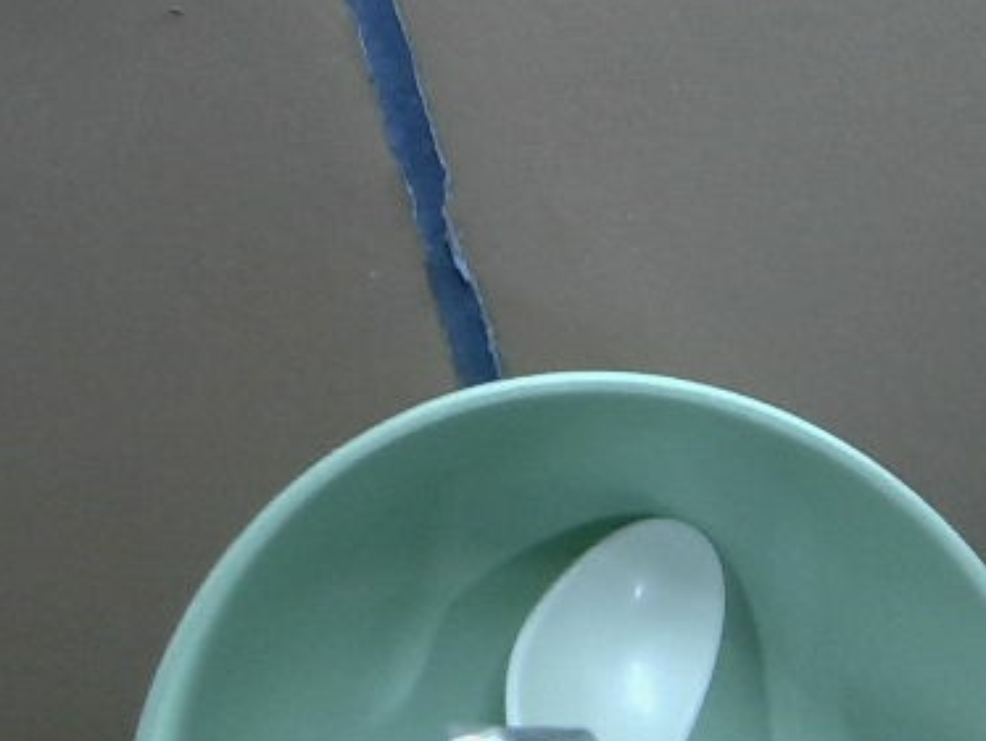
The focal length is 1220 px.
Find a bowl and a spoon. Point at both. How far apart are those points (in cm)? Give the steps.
Bowl: pixel (881, 721), depth ~ 19.9 cm
Spoon: pixel (612, 660), depth ~ 21.0 cm
Gap across the image ~ 4.3 cm
Depth gap = 21.0 - 19.9 = 1.1 cm
Total distance = sqrt(gap across the image**2 + depth gap**2) = sqrt(4.3**2 + 1.1**2) = 4.4 cm
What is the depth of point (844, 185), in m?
0.235
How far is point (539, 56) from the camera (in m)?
0.239
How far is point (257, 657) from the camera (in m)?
0.190
